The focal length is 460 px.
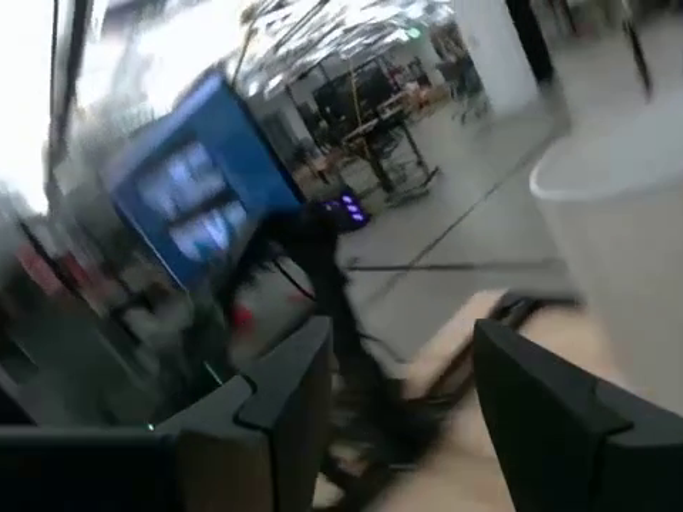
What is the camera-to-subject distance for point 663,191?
21.5cm

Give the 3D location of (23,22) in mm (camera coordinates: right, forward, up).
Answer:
(-2115, 3157, 1559)

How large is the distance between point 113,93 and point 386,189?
10.080 feet

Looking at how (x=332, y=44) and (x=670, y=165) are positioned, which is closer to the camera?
(x=670, y=165)

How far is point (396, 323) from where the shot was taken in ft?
9.948

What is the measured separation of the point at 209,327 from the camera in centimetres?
48.6

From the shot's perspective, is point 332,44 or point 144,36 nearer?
point 144,36

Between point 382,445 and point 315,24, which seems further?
point 315,24

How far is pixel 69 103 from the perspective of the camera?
133.83 inches

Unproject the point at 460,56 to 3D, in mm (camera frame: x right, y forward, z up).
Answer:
(1418, 5460, 2380)

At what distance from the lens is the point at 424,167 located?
560.4cm

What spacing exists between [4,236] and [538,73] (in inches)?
232.54

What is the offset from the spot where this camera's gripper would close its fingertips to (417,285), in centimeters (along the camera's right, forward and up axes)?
(54.3, 326.2, -19.4)

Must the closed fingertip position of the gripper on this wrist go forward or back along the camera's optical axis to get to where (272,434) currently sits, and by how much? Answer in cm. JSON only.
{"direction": "back", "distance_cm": 4.9}

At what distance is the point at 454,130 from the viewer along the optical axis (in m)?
5.685

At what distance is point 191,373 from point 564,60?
6608 mm

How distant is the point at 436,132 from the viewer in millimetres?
5638

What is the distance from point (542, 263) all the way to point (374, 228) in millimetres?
2516

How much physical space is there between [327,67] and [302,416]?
5.598 metres

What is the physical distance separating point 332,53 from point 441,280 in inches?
128.35

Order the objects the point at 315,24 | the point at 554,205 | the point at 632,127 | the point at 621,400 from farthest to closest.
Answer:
the point at 315,24 > the point at 632,127 > the point at 554,205 > the point at 621,400

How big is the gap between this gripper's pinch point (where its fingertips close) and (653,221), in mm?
187

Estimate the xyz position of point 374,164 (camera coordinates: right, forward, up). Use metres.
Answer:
(0.408, 5.582, 1.104)

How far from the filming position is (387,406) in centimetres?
70.0

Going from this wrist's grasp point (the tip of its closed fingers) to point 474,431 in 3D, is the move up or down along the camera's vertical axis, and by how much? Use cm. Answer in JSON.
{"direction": "down", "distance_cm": 25.2}

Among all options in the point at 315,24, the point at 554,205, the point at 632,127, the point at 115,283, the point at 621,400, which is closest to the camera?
the point at 621,400

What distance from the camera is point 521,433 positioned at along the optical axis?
0.079m
